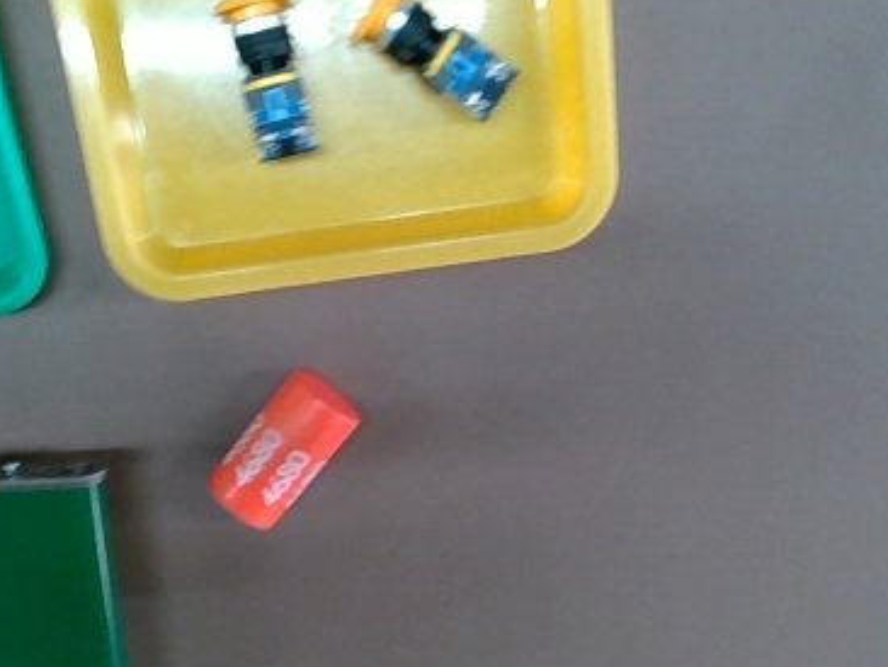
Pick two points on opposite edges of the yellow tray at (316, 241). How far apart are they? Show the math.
True size ≈ 27.0 cm
Opposite edges: (65, 73), (613, 46)
Size in pixels = √((613 − 65)² + (73 − 46)²) = 549 px
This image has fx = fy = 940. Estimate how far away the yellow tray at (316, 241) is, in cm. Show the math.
Depth = focal length × true size ÷ size in pixels = 940 × 27.0 ÷ 549 = 46.2 cm
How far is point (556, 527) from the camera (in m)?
0.57
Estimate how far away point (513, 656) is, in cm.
59.1
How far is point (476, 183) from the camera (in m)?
0.50
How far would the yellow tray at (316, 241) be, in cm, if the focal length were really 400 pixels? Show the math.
Depth = focal length × true size ÷ size in pixels = 400 × 27.0 ÷ 549 = 19.7 cm
